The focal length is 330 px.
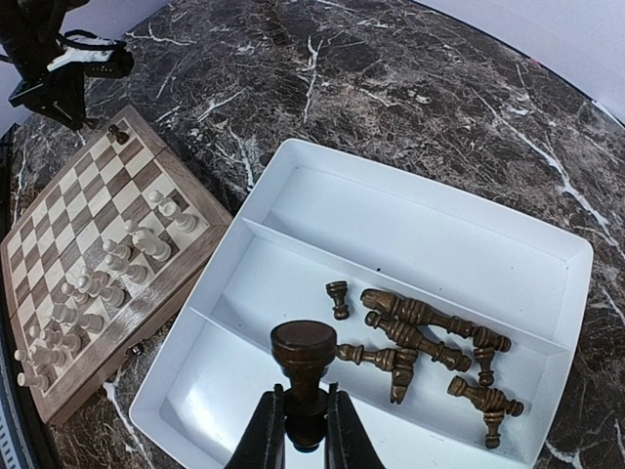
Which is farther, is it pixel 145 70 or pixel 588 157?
pixel 145 70

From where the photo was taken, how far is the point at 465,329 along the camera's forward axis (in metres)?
0.204

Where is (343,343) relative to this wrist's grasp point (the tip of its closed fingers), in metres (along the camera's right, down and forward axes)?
(0.028, 0.026, 0.138)

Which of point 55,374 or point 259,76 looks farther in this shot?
point 259,76

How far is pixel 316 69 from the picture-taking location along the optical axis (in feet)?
1.198

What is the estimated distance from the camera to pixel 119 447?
0.228 m

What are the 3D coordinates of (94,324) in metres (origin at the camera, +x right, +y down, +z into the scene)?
(-0.184, 0.079, 0.248)

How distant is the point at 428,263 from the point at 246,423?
183 mm

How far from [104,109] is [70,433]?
46.1 cm

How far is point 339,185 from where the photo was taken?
288 millimetres

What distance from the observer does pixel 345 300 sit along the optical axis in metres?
0.244

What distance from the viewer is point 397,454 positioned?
0.189 meters

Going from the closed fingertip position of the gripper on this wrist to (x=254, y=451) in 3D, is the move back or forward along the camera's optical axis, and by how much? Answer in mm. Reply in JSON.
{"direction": "back", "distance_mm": 32}

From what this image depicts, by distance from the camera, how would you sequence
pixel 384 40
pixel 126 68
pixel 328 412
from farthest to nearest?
1. pixel 384 40
2. pixel 126 68
3. pixel 328 412

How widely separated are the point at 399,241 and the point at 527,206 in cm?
12.1

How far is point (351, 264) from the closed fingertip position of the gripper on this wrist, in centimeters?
14.7

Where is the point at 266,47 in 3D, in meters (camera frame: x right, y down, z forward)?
(-0.052, -0.259, 0.411)

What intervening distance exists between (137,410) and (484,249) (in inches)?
11.64

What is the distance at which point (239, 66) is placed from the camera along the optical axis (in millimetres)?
402

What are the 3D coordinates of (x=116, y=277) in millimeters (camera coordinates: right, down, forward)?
(-171, 39, 273)

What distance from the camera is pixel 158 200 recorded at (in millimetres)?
268

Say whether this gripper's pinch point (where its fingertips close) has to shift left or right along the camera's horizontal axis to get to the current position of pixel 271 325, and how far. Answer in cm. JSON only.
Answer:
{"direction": "left", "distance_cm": 2.4}

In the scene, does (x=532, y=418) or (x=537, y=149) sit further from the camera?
(x=537, y=149)

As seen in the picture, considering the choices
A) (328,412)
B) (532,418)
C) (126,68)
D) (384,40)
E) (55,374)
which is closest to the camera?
(328,412)

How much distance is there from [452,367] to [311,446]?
0.152 meters

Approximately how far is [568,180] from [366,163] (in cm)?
19.9

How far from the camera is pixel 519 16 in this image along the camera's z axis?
0.302 m
